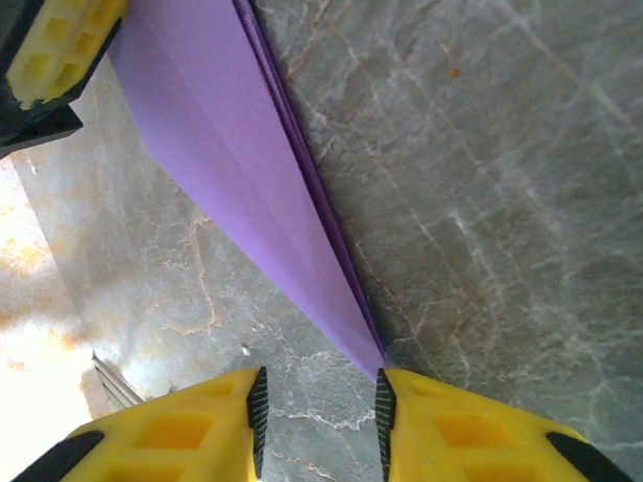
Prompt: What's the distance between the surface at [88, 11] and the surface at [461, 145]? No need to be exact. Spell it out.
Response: Eleven centimetres.

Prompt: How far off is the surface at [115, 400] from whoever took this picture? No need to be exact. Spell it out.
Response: Fifty-seven centimetres.

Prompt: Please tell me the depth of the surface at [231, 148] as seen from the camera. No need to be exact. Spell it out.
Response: Twelve centimetres.

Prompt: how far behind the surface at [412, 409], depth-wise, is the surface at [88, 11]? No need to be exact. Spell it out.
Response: Four centimetres.

